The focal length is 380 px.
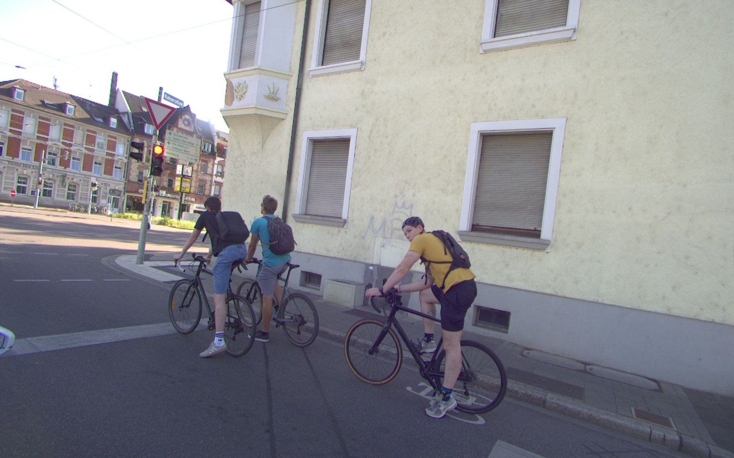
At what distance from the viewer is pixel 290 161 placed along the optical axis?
894 cm

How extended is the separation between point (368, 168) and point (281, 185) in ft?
8.20

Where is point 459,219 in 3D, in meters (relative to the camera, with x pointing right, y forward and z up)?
(1.66, 6.86, 0.35)

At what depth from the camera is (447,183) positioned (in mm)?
7016

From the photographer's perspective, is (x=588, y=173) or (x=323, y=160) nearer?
(x=588, y=173)

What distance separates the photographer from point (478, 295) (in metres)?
3.54

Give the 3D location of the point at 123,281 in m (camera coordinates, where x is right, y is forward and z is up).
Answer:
(-5.15, 7.92, -0.84)

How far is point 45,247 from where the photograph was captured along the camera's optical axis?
11105 millimetres

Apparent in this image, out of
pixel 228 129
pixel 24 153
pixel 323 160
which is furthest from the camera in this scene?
pixel 24 153

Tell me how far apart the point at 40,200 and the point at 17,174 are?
3.48m

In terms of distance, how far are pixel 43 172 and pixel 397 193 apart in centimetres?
5666

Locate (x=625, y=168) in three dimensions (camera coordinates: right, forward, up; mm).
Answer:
(3817, 5603, 1018)

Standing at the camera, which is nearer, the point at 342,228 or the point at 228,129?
the point at 342,228

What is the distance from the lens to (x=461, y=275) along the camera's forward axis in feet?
11.6

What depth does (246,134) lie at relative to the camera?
9784 millimetres

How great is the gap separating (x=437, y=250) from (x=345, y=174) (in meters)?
5.17

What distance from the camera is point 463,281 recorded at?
3.49 m

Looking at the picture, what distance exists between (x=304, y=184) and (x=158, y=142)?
58942 mm

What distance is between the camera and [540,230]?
248 inches

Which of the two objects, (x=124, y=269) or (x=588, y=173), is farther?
(x=124, y=269)

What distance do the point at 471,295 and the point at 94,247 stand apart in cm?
1352

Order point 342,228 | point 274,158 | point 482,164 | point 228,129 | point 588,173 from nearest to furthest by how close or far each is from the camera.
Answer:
1. point 588,173
2. point 482,164
3. point 342,228
4. point 274,158
5. point 228,129

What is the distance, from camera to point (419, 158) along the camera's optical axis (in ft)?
24.0
